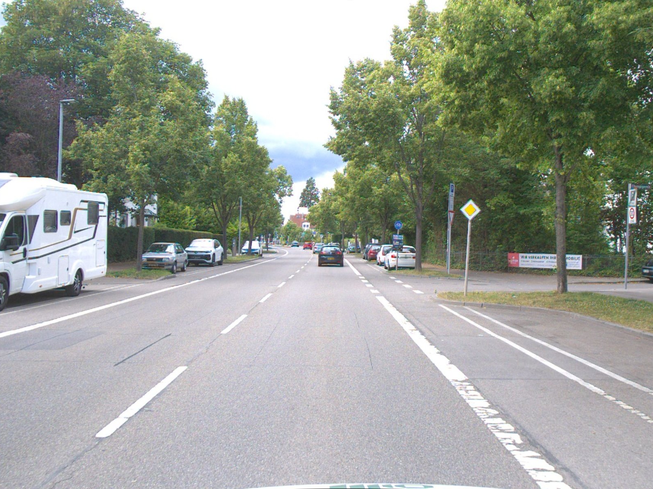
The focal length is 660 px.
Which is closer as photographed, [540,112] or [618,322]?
[618,322]

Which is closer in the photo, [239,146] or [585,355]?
[585,355]

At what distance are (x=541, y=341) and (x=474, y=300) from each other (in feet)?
21.5

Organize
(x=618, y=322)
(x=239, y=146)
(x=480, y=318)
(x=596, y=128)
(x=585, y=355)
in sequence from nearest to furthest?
(x=585, y=355) < (x=618, y=322) < (x=480, y=318) < (x=596, y=128) < (x=239, y=146)

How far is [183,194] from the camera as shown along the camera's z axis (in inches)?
1616

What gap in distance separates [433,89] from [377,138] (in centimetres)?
1038

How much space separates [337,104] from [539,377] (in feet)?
87.9

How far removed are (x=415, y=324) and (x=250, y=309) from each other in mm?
4352

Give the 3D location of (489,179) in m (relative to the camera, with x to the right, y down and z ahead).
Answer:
(9.04, -3.44, 36.11)

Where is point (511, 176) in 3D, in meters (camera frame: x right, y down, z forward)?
(9.65, -3.38, 33.96)

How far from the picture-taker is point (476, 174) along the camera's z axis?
3383 cm

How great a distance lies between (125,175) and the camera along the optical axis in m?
26.5

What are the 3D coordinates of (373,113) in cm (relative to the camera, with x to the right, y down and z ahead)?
(213, -562, 2963)

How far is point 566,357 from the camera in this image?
9063 mm

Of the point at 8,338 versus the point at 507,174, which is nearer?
the point at 8,338

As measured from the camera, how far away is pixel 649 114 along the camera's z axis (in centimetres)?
1663

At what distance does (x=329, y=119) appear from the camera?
3303cm

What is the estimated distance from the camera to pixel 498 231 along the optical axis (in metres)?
36.5

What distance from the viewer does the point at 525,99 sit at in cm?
1805

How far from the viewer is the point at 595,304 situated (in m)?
16.0

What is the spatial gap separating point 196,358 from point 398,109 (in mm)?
23427

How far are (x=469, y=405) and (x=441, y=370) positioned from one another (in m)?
1.70

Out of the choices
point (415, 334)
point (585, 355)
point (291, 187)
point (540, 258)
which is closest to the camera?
point (585, 355)
